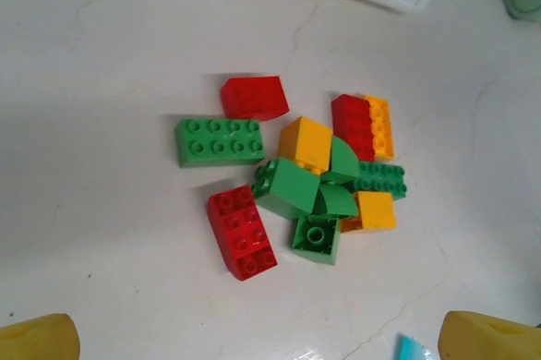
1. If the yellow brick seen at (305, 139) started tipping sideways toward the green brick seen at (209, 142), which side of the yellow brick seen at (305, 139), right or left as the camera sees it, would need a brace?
Left.
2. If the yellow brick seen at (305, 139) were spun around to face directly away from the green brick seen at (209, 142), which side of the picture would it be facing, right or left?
Right.
